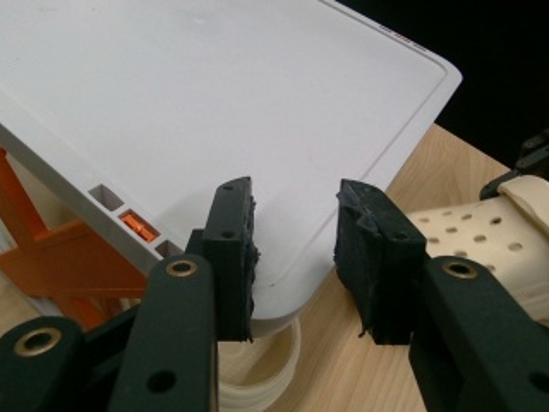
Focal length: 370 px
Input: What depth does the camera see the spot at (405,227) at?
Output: That's 7.8 cm.
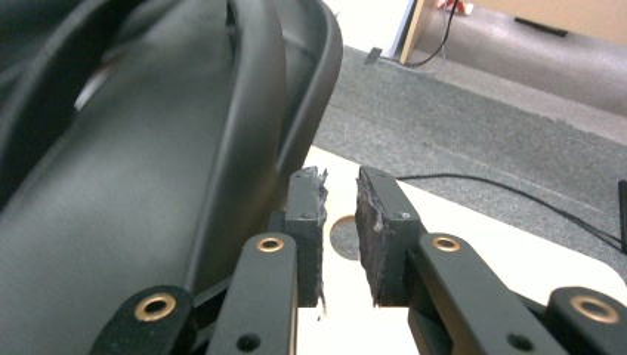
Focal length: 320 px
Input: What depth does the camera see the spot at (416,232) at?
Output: That's 7.7 cm.
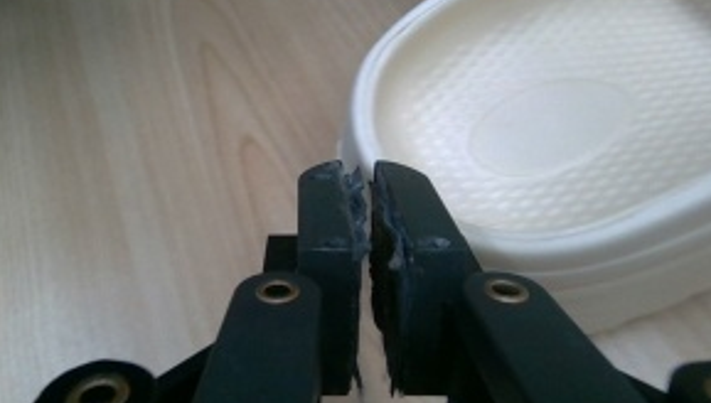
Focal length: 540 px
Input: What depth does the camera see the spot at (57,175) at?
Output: That's 17.5 cm.
